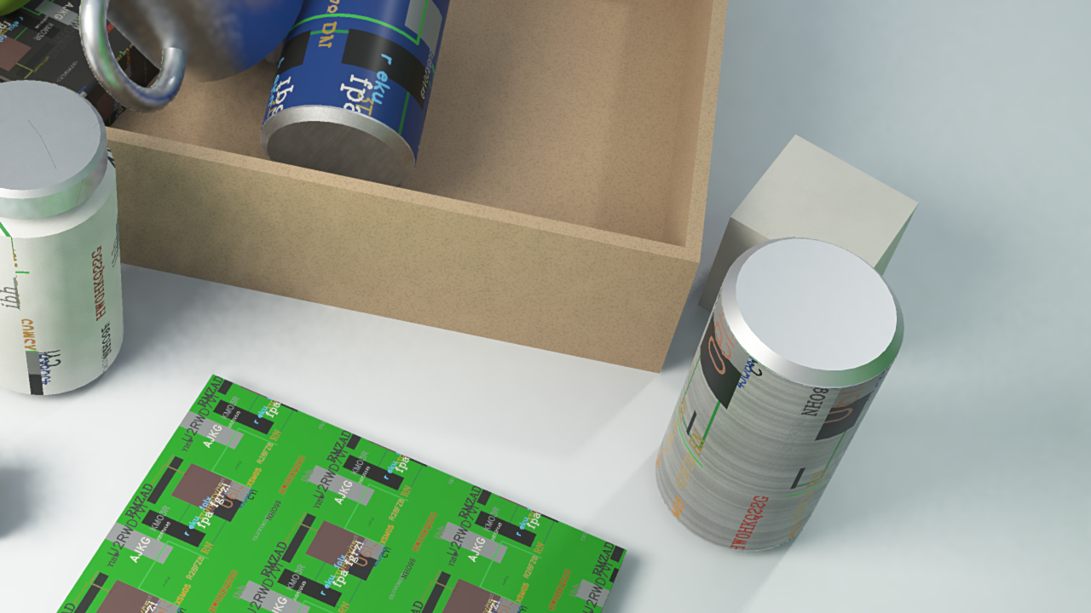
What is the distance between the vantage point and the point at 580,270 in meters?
0.699

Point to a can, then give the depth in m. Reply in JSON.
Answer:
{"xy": [776, 391], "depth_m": 0.611}

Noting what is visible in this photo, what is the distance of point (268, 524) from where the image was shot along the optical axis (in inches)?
26.04

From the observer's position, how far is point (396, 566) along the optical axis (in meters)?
0.659

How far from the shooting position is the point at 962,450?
2.443 feet

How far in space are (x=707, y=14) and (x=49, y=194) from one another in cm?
32.3

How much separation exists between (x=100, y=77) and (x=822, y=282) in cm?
28.2

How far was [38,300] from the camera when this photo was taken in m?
0.637

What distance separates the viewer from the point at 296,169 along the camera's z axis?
682mm

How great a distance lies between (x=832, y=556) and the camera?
70.3 centimetres

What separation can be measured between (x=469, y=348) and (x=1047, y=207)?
29.6 cm

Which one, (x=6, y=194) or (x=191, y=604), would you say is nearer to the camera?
(x=6, y=194)

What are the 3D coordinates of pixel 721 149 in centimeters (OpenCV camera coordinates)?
(8.2, -7.4, 82.9)

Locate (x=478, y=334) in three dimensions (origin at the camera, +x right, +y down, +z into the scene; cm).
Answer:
(-2.8, 1.2, 74.0)

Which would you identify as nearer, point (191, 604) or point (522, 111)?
point (191, 604)

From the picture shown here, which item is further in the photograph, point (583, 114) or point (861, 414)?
point (583, 114)

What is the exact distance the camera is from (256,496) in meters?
0.668

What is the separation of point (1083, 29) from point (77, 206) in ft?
1.808
